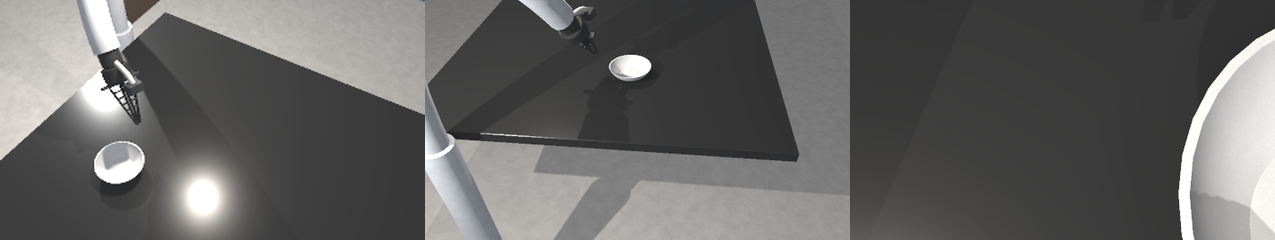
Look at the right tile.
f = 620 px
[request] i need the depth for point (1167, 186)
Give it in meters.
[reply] 0.197m
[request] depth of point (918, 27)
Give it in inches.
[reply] 8.4in
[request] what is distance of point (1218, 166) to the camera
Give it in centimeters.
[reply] 18.3cm
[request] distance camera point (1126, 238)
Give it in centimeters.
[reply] 19.0cm
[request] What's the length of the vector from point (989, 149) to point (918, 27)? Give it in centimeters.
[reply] 5.0cm
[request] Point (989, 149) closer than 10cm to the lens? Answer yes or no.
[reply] no
